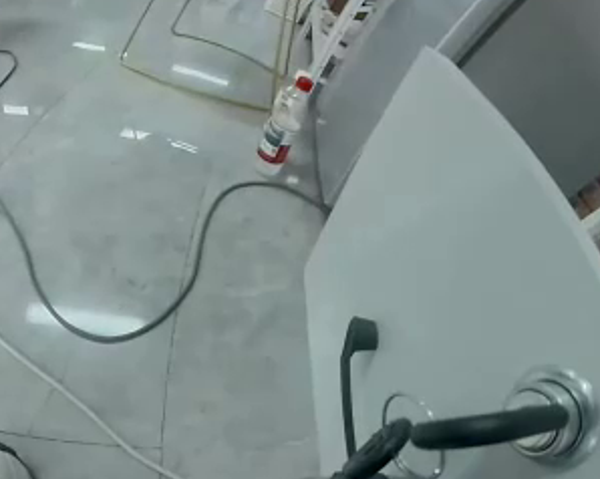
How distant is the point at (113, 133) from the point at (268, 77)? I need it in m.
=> About 0.634 m.
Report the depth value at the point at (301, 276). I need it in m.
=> About 0.581 m.
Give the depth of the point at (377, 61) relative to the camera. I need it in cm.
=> About 62.3 cm.
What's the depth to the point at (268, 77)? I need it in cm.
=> About 110.0 cm.
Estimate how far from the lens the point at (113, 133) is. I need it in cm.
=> About 64.0 cm.
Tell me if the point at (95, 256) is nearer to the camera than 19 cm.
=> Nope.
